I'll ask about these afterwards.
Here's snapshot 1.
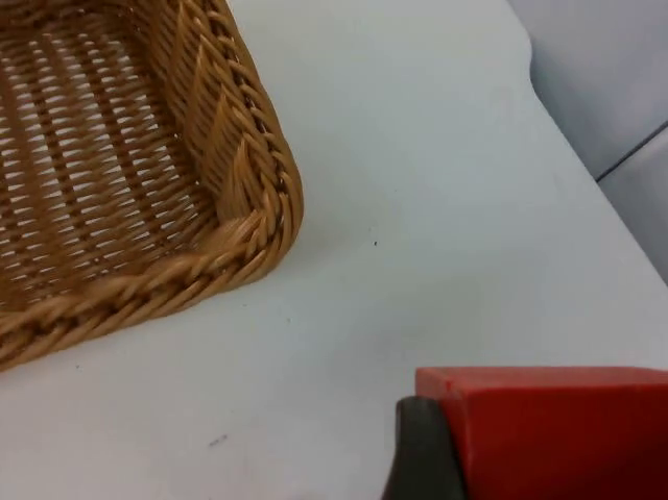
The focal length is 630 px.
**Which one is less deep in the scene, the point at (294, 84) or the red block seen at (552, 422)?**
red block seen at (552, 422)

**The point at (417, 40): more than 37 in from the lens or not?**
No.

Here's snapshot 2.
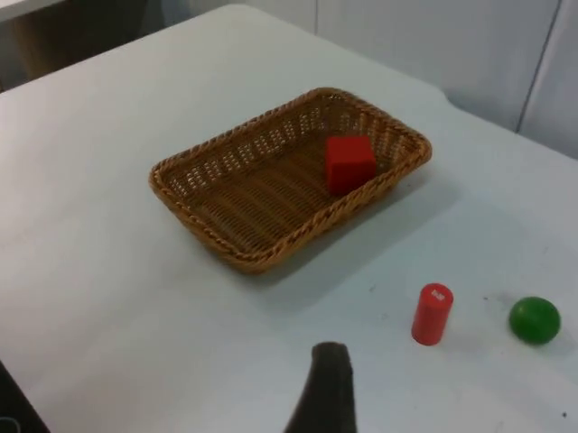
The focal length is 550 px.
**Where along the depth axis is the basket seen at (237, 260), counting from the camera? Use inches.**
20.6

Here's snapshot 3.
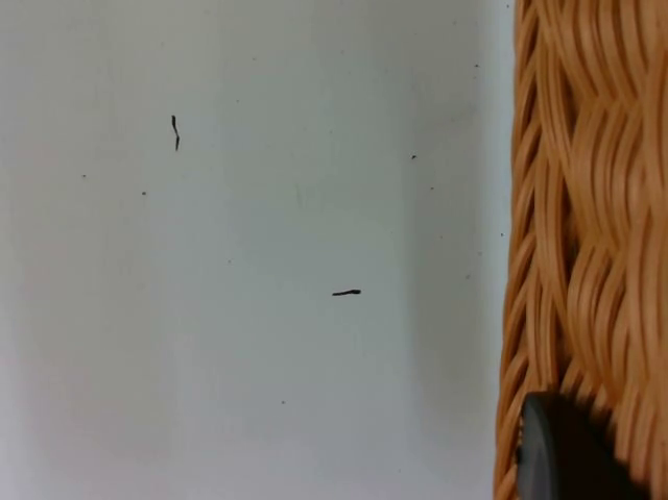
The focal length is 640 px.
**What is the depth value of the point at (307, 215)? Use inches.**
11.2

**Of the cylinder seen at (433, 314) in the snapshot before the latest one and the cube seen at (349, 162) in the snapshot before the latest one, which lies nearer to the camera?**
cylinder

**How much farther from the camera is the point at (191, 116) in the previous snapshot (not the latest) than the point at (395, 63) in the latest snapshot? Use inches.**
20.0

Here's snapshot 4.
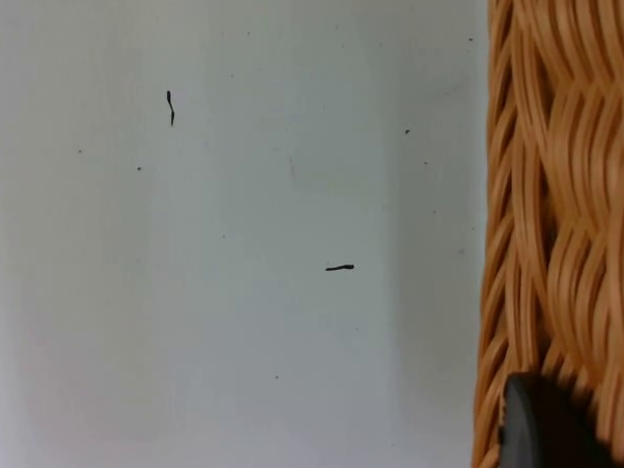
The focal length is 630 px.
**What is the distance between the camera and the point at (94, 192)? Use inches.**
9.8

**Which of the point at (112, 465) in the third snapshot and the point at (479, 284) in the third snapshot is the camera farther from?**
point at (479, 284) in the third snapshot

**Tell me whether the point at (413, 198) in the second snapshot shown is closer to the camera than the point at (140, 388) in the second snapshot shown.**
No.

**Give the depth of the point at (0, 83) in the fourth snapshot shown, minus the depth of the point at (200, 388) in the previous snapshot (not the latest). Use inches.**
-1.5

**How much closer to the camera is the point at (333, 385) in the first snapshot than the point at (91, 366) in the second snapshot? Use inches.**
3.4

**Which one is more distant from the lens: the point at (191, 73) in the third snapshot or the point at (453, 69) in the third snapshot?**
point at (453, 69) in the third snapshot

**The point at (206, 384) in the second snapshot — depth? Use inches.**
19.5

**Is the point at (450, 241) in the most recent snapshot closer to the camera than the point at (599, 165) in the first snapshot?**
Yes.

